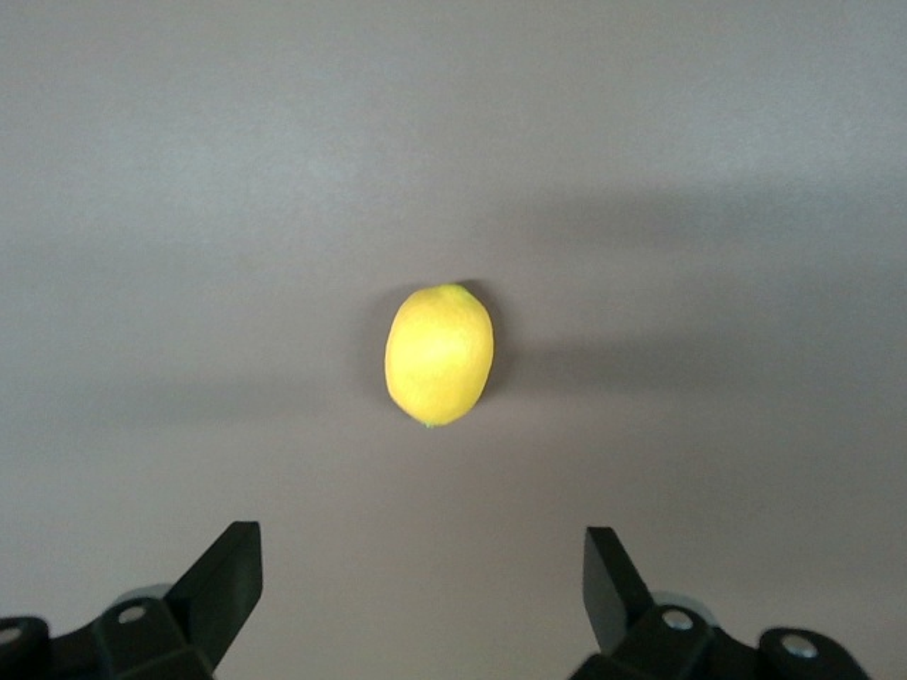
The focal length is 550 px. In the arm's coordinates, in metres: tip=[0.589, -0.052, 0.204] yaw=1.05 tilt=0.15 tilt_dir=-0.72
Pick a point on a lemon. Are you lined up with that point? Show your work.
Lemon: at (440, 350)
Where the gripper would land: (447, 395)
Error right in the picture ≈ -0.003 m
Error up in the picture ≈ 0.027 m
Picture right, in the arm's axes = (cos(yaw), sin(yaw)) = (cos(1.05), sin(1.05)) = (0.498, 0.867)
Picture up, in the arm's axes = (-sin(yaw), cos(yaw)) = (-0.867, 0.498)
Move = error right × picture right + error up × picture up = -0.003 × (0.498, 0.867) + 0.027 × (-0.867, 0.498) = (-0.025, 0.011) m
New position = tip + move = (0.589, -0.052) + (-0.025, 0.011) = (0.564, -0.041) m
Length of the move = √((-0.025)² + 0.011²) = 0.027 m
Lined up (within 0.02 m)? 0.027 ≥ 0.02, so no
